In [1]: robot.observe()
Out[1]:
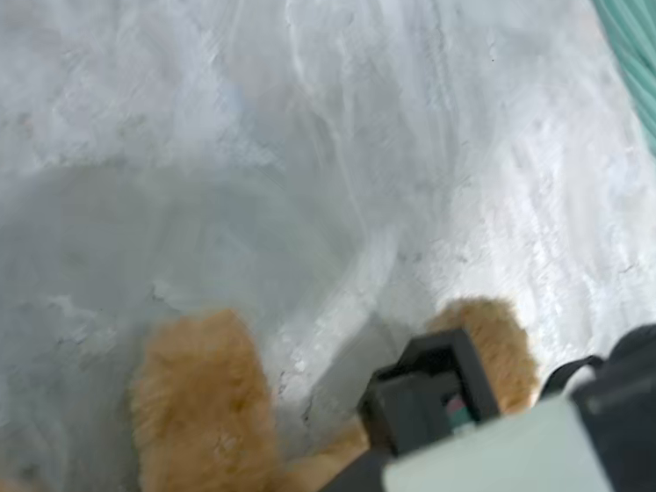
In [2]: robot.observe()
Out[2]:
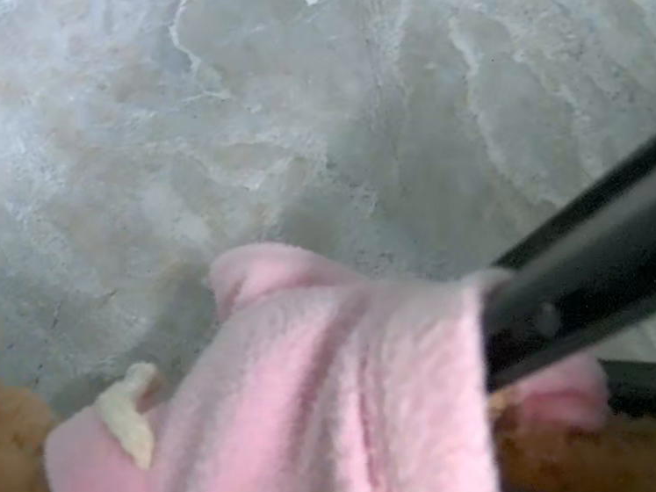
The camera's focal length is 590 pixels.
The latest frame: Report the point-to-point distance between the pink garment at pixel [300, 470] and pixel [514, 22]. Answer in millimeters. 211
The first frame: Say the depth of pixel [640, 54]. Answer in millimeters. 620
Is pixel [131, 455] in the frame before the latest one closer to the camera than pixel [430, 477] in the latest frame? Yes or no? No.
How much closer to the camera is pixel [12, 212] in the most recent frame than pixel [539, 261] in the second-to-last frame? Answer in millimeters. 172
